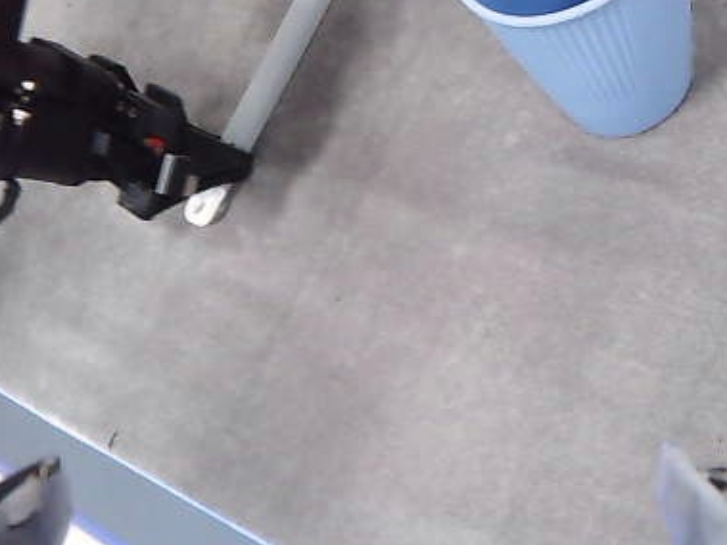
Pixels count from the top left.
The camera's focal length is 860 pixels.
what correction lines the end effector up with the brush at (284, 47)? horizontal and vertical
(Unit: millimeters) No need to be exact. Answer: left by 49; up by 37
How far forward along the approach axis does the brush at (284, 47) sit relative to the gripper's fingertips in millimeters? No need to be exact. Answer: 389
